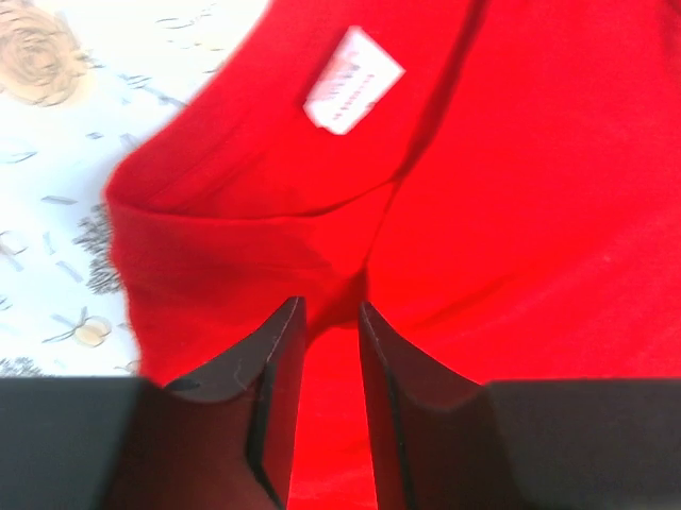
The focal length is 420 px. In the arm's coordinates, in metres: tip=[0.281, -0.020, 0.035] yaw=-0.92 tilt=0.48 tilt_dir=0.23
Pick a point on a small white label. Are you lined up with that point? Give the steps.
Small white label: pixel (360, 73)
Where the gripper would land: (320, 288)
Error right in the image ~ 0.008 m
Error up in the image ~ 0.077 m
Image right, in the arm's axes = (cos(yaw), sin(yaw)) = (cos(-0.92), sin(-0.92)) = (0.606, -0.796)
Image up, in the arm's axes = (-sin(yaw), cos(yaw)) = (0.796, 0.606)
Move = error right * image right + error up * image up = 0.008 * (0.606, -0.796) + 0.077 * (0.796, 0.606) = (0.066, 0.040) m
Goal = tip + move = (0.281, -0.020) + (0.066, 0.040) = (0.347, 0.020) m
Distance to move = sqrt(0.066**2 + 0.040**2) = 0.077 m
Lined up (within 0.02 m)? 0.077 >= 0.02, so no
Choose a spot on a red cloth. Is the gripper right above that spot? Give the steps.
Red cloth: pixel (500, 206)
Where the gripper would land: (320, 288)
Error right in the image ~ 0.072 m
Error up in the image ~ 0.029 m
Image right, in the arm's axes = (cos(yaw), sin(yaw)) = (cos(-0.92), sin(-0.92)) = (0.606, -0.796)
Image up, in the arm's axes = (-sin(yaw), cos(yaw)) = (0.796, 0.606)
Move = error right * image right + error up * image up = 0.072 * (0.606, -0.796) + 0.029 * (0.796, 0.606) = (0.067, -0.040) m
Goal = tip + move = (0.281, -0.020) + (0.067, -0.040) = (0.348, -0.060) m
Distance to move = sqrt(0.067**2 + (-0.040)**2) = 0.078 m
Lined up (within 0.02 m)? 0.078 >= 0.02, so no
